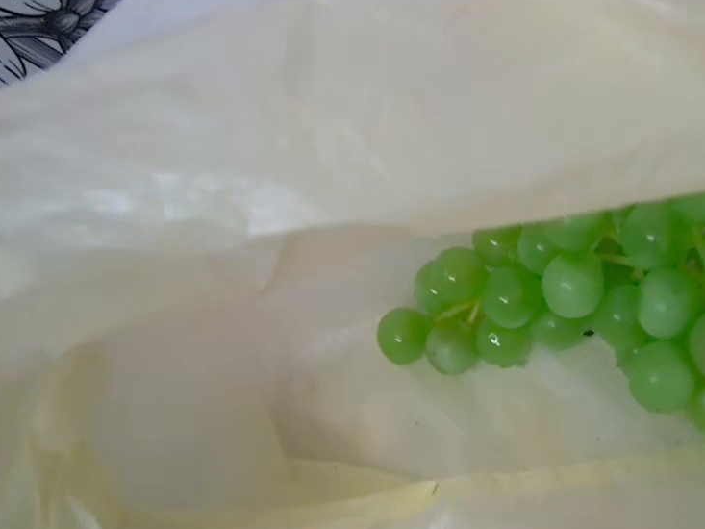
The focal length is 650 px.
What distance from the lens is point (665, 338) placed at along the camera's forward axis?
156mm

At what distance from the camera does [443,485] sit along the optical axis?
7.97 inches

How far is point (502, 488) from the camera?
0.195 meters

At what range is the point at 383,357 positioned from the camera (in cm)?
23.5

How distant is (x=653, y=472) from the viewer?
0.178m

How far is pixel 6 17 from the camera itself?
444mm

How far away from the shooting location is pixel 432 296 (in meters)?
0.206

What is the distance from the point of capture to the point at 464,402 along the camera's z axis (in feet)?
0.707

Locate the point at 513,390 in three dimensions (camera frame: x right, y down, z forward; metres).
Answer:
(0.054, 0.040, 0.209)

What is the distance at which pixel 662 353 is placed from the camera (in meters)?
0.154
